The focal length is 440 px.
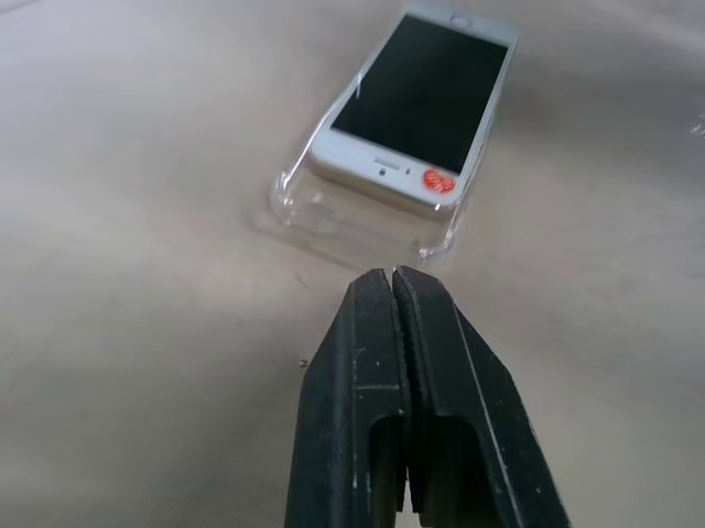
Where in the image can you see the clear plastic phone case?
(364, 226)

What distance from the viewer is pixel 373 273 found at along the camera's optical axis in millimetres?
88

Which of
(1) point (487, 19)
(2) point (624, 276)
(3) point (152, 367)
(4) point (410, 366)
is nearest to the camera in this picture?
(4) point (410, 366)

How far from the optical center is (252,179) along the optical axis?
0.447 feet

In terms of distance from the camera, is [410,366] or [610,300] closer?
[410,366]

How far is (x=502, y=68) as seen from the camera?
179 mm

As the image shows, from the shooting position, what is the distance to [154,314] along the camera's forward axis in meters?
0.105

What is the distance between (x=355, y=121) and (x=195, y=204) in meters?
0.060

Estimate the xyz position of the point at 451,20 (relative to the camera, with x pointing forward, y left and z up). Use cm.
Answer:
(19.5, -4.4, 11.1)

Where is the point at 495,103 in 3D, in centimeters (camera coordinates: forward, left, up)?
(16.4, -5.4, 6.2)

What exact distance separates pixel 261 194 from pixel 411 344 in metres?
0.084

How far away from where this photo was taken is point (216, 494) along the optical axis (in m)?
0.078

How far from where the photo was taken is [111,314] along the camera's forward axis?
10.4cm

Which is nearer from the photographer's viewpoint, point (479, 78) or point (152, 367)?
point (152, 367)

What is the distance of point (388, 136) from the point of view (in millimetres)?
146

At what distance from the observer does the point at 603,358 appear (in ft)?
0.378

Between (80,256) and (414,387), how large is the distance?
3.79 inches

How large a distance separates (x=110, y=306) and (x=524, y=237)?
12.0 centimetres
